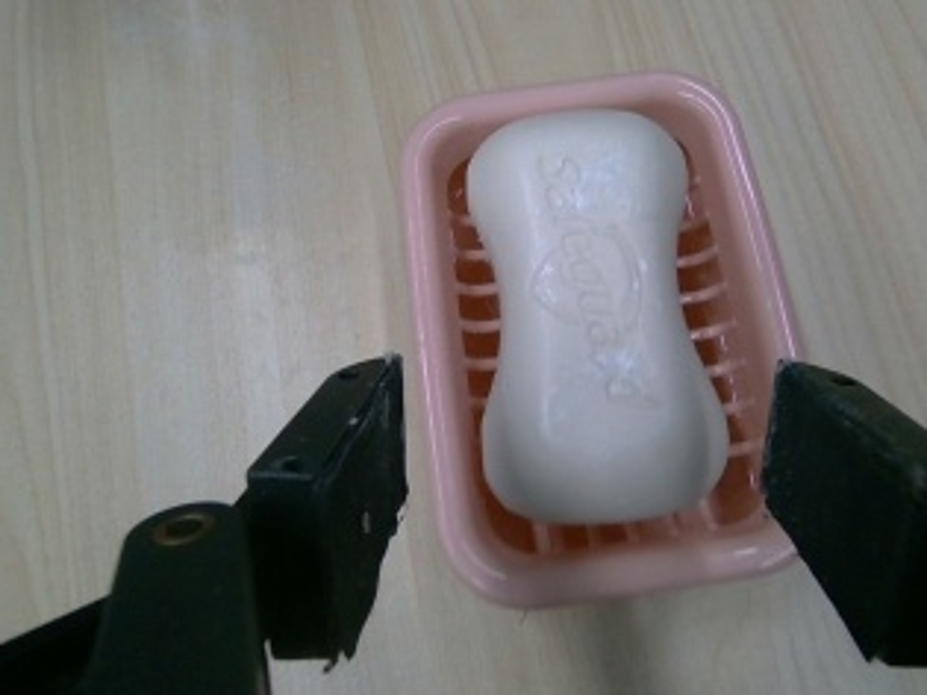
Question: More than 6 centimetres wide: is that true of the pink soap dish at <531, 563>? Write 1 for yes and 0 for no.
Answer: 1

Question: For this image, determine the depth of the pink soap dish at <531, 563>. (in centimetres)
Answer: 13.3 centimetres

